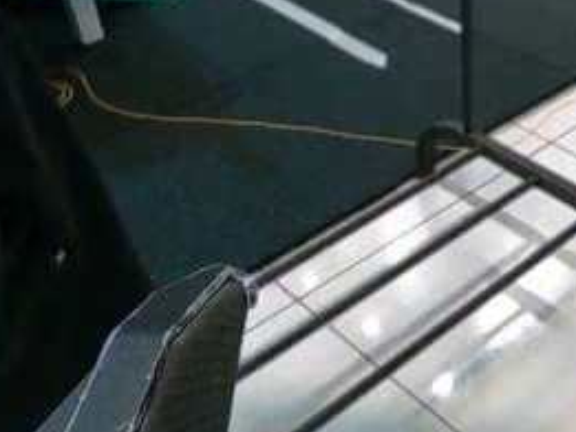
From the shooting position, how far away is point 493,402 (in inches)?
43.19

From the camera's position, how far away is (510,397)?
1.095 metres

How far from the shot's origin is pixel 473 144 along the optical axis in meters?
1.317

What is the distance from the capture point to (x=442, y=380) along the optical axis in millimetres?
1136

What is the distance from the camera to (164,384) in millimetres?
86

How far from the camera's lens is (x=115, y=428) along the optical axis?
8.1 centimetres

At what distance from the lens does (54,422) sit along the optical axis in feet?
0.275
